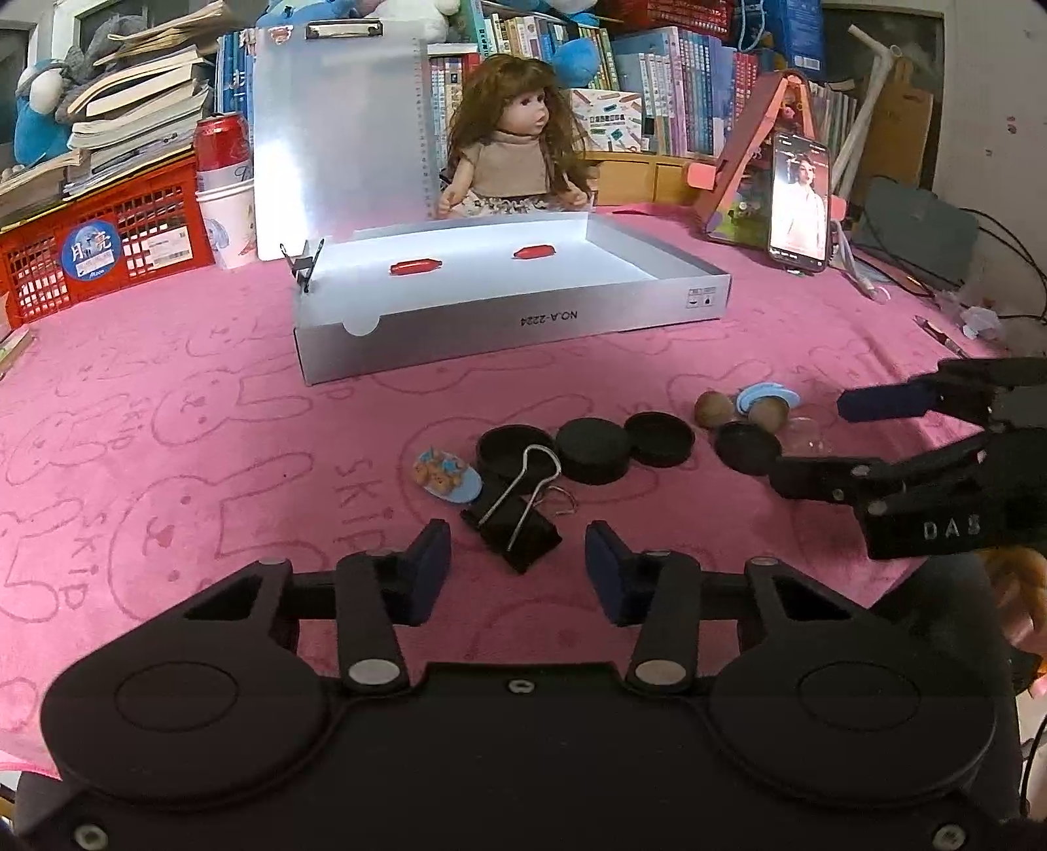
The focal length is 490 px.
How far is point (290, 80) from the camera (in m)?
0.44
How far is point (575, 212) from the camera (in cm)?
49.9
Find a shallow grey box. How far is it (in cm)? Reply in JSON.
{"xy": [523, 321], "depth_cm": 29.0}
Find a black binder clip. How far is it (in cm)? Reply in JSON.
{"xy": [514, 526], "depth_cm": 17.0}
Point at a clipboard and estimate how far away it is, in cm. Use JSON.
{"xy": [340, 131], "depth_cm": 48.4}
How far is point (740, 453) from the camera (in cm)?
21.4
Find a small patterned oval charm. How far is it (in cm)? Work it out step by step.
Position in the image: (445, 474)
Edges: (434, 496), (459, 458)
Apparent size = sqrt((459 - 434)^2 + (496 - 458)^2) = 45 px
Actual size: about 1.8 cm
Depth = focal length * actual size / apparent size = 490 * 1.8 / 45 = 19.6 cm
